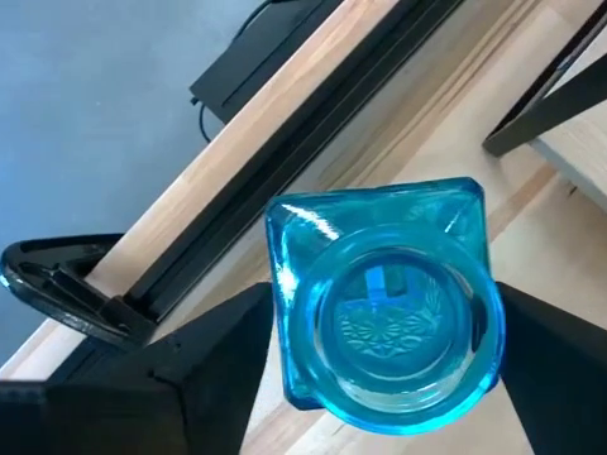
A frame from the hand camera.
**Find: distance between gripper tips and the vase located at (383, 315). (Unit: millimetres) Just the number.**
20

